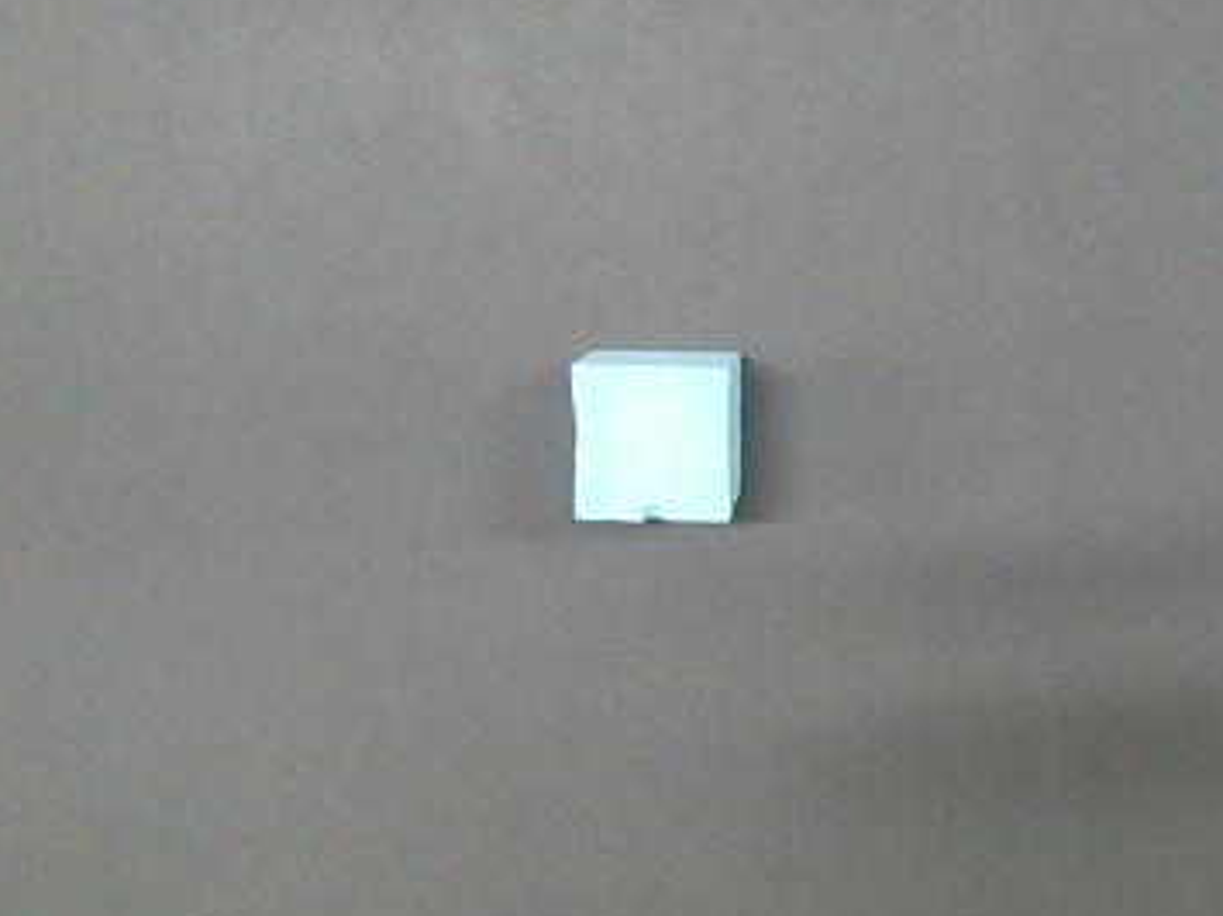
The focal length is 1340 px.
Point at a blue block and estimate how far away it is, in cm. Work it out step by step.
Location: (659, 411)
Endpoints: (656, 352), (656, 521)
Size in pixels = 521 − 352 = 169 px
Real size ≈ 6.4 cm
Distance from the camera = focal length × real size ÷ size in pixels = 1340 × 6.4 ÷ 169 = 50.7 cm
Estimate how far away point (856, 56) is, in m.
0.53
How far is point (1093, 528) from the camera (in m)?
0.57
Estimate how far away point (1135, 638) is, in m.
0.58
